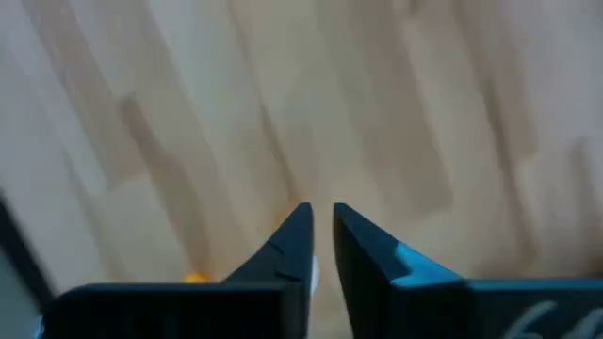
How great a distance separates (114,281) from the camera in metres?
0.206

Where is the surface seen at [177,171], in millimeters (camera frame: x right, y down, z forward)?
(-77, 1, 193)

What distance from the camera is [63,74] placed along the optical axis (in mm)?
185

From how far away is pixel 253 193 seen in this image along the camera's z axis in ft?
0.636

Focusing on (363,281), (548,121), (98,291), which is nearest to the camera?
(98,291)

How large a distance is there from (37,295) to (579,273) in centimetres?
36.1

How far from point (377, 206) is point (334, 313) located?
3.07 inches

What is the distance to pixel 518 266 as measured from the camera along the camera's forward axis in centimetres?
19.7

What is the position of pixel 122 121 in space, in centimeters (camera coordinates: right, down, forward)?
(-10.9, -3.1, 18.8)

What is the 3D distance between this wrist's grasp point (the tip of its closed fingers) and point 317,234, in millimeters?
91

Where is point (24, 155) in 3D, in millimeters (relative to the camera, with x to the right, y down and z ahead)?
(-176, -9, 194)

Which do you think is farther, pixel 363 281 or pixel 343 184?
pixel 343 184

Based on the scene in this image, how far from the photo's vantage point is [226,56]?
18.1cm

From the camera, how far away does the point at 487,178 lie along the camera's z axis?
189 millimetres

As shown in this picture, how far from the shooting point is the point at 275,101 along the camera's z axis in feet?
0.604

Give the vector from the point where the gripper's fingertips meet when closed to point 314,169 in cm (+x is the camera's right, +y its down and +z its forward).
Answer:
(-0.2, -1.9, 8.1)

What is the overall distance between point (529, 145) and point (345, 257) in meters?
0.164

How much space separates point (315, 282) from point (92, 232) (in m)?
0.150

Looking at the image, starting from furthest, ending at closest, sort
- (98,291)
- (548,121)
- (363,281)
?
(548,121), (363,281), (98,291)

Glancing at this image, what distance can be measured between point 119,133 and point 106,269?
9.3cm

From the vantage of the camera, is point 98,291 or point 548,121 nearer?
point 98,291

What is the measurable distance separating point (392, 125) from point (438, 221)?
0.068 metres

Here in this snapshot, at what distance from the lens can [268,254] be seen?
0.227 feet

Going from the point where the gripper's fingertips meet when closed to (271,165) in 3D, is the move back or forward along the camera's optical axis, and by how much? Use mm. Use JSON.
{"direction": "forward", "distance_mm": 82}

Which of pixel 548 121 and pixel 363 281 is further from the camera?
pixel 548 121

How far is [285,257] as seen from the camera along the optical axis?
0.222 ft

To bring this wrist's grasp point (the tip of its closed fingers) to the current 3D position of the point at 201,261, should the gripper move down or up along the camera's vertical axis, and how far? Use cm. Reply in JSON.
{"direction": "down", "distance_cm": 4.1}
